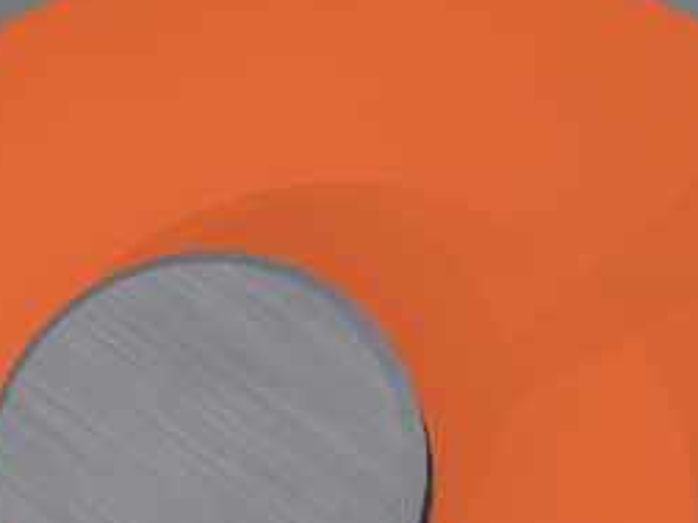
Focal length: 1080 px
The z-distance from the camera to the plate located at [566, 333] is 9.2 inches.
The can located at [206, 477] has a depth from the camera of 7.7 inches.
The vector from pixel [538, 325] to the can located at [206, 477] has a length of 3.2 inches.
From the camera's viewpoint, the closer of pixel [170, 466] and pixel [530, 391] is pixel [170, 466].
In this image, the depth of pixel [367, 156] is roughly 9.9 inches.
Judging by eye, pixel [355, 15] is 9.9 inches from the camera.
From the lens, pixel [538, 325] is about 9.2 inches away.
Pixel [59, 117] appears at a camera distance of 10.0 inches.
